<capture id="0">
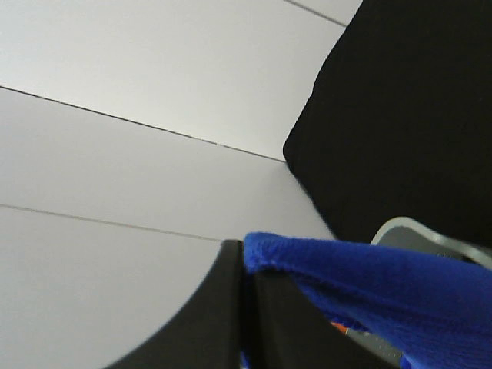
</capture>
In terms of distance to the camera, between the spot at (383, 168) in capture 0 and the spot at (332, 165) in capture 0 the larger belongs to the spot at (332, 165) in capture 0.
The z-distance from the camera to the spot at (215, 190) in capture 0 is thirty-two inches.
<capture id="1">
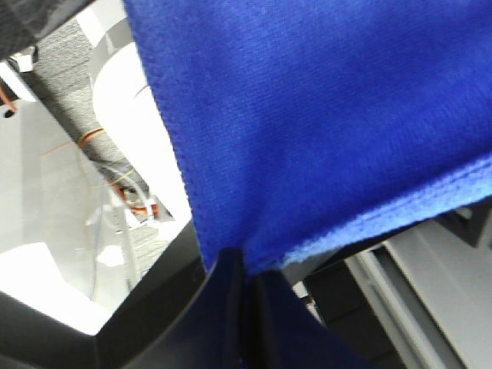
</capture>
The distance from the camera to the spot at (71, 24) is thirty-four inches.
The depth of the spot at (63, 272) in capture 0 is nineteen inches.
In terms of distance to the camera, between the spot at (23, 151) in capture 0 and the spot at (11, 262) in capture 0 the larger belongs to the spot at (23, 151) in capture 0.
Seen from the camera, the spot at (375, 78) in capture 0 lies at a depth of thirty-three inches.
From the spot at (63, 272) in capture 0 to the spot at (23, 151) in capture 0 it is twelve inches.
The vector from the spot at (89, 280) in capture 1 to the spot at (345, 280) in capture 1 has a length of twenty-four inches.
